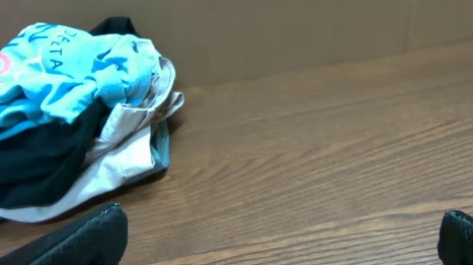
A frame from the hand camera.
left or right for the black fabric at (x=19, y=171)
Answer:
left
How far apart are the jaw tips and the garment at (x=60, y=66)? Answer in m. Just the number.
Answer:
0.415
How far is the black fabric at (x=19, y=171) beyond where the jaws currently end, along the gripper axis? Answer in m. Just the number.
Answer:
0.176
